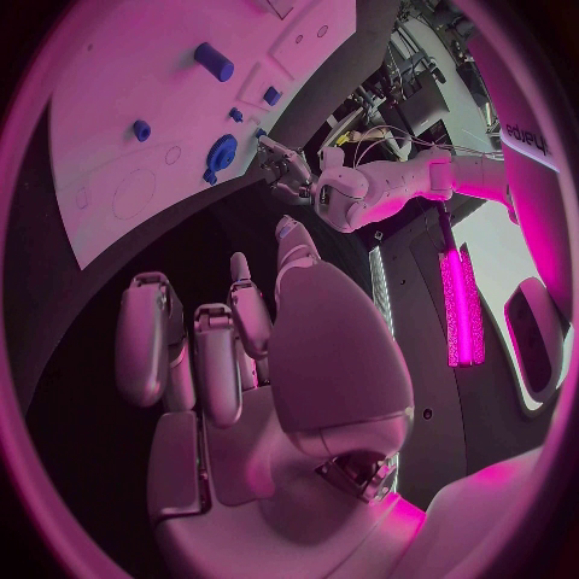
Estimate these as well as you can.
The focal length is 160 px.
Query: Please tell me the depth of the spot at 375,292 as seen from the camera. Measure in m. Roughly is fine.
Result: 2.5
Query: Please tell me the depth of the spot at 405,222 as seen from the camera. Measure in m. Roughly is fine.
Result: 2.5
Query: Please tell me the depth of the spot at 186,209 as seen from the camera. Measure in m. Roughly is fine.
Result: 0.3
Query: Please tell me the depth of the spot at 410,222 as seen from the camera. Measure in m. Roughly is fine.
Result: 2.5
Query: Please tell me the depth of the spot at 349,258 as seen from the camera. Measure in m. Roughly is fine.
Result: 2.1
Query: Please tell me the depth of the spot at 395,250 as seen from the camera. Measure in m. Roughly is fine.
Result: 2.5
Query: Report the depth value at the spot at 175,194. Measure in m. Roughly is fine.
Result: 0.2
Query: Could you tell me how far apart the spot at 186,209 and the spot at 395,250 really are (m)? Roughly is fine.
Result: 3.2
